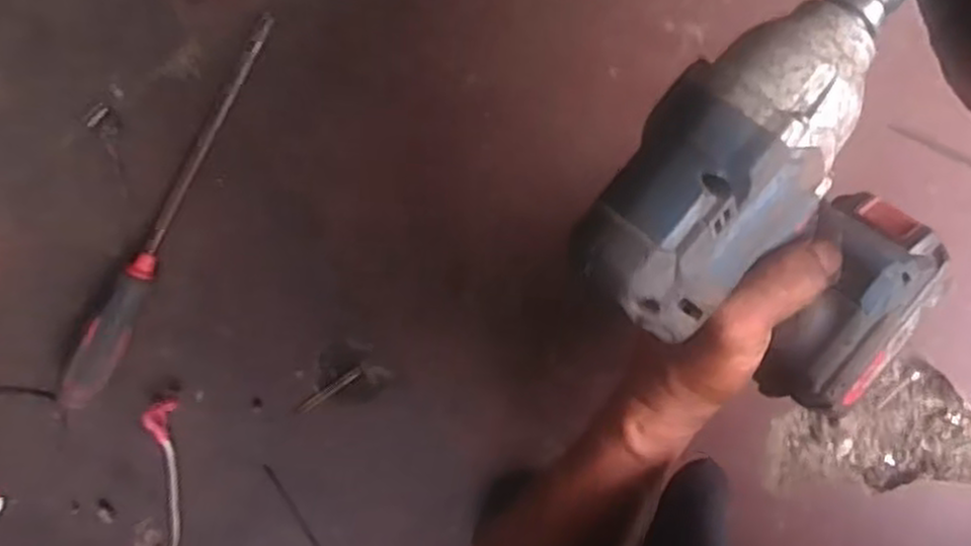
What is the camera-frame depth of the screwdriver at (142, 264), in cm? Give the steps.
Edges: (266, 15), (67, 411)
Real size across the line of sight ≈ 31.9 cm
Size in pixels = sqrt((266 - 67)^2 + (411 - 15)^2) = 443 px
Focal length ≈ 790 px
Distance from the camera = focal length * real size / size in pixels = 790 * 31.9 / 443 = 56.9 cm
